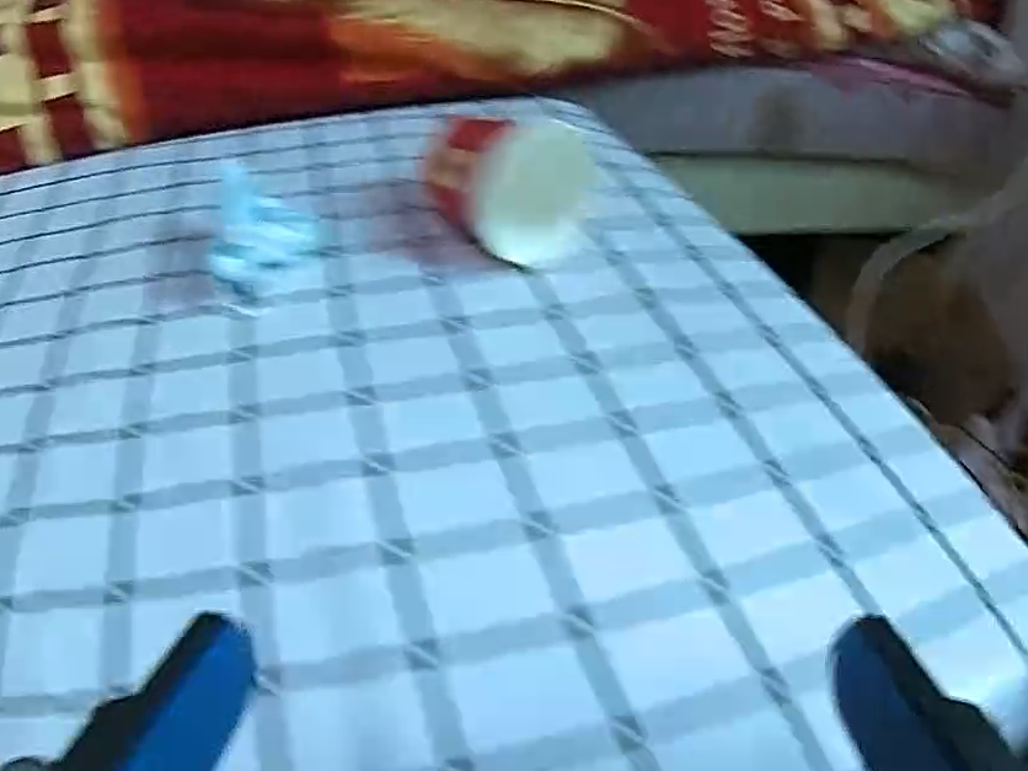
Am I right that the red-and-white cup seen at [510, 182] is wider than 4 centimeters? Yes.
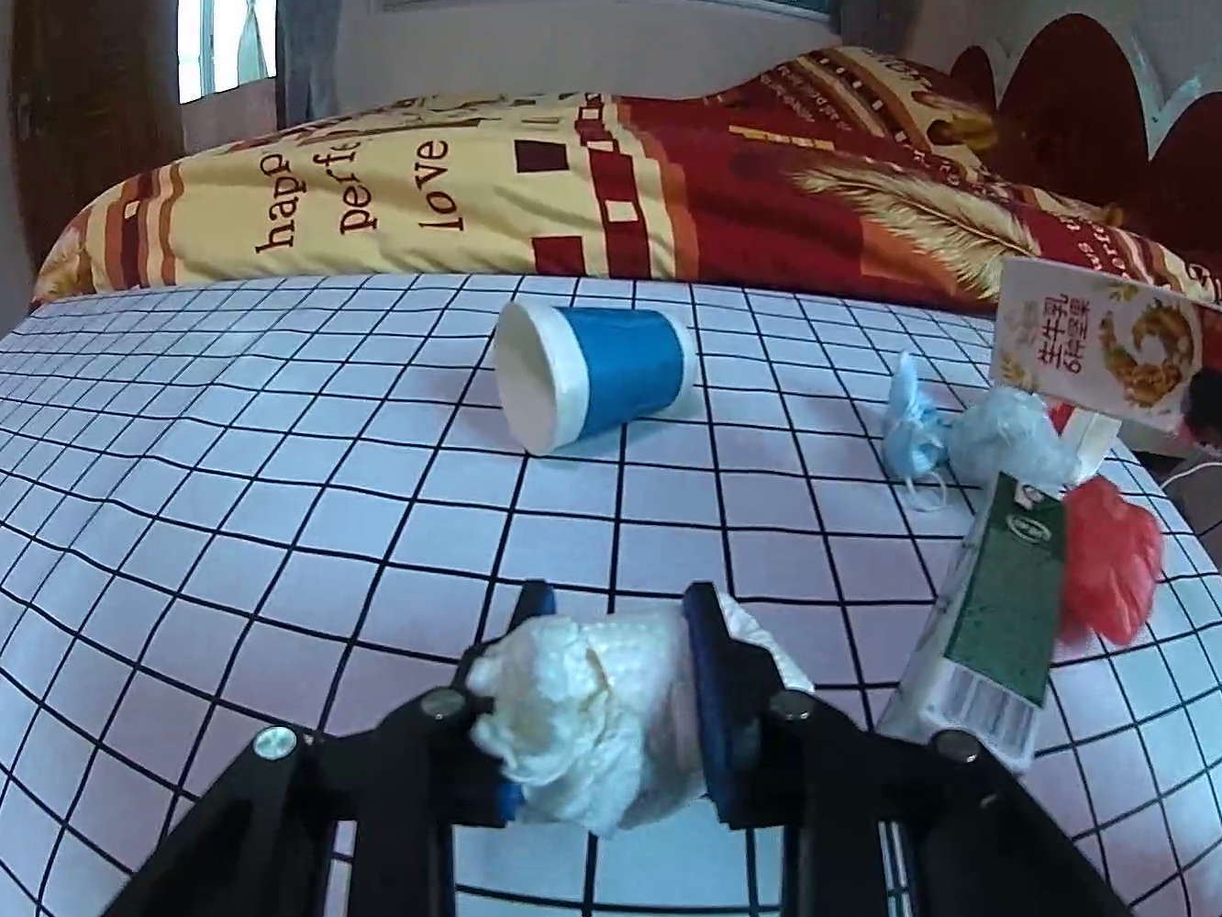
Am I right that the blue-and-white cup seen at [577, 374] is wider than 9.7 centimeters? No.
